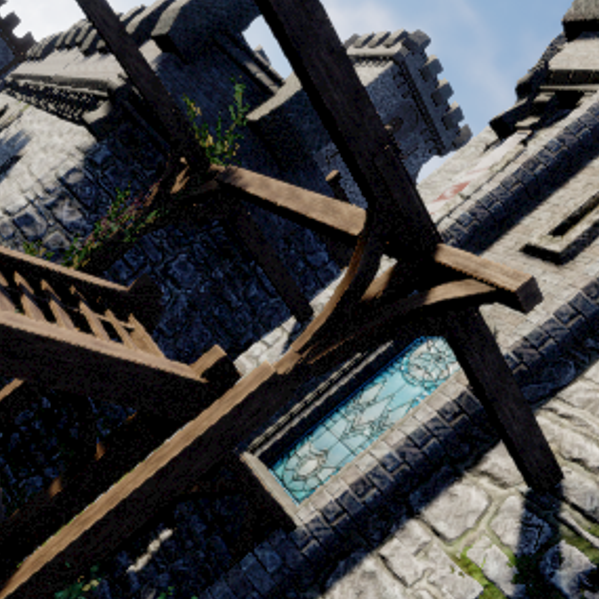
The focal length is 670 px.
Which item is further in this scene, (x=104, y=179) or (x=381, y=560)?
(x=104, y=179)

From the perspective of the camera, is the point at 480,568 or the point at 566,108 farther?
the point at 566,108

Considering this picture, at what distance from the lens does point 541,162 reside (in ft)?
40.2

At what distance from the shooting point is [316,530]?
28.0ft

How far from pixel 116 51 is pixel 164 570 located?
785 centimetres

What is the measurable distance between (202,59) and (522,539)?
12.0 meters

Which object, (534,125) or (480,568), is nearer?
(480,568)

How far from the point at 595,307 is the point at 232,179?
16.6 feet

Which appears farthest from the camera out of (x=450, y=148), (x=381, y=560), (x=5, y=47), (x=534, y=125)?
(x=450, y=148)

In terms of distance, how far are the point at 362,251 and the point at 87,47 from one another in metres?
20.9

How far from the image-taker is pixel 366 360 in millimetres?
11175

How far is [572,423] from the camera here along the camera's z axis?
28.5ft

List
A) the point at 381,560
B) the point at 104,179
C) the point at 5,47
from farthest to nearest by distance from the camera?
the point at 5,47 > the point at 104,179 > the point at 381,560

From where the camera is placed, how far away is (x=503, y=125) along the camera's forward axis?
560 inches

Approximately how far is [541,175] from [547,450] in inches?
230

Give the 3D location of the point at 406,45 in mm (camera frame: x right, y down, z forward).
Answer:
(8569, -21885, 61432)

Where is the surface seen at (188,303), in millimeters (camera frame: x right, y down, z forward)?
(-2721, 111, 15669)

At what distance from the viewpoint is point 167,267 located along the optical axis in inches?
596

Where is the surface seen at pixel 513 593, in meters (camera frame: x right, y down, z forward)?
(2.18, 3.13, 7.54)

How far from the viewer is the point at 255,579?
8.34 m

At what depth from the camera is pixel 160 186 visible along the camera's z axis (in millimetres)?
10849

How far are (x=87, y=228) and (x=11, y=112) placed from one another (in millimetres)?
17013

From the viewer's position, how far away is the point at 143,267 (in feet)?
48.8
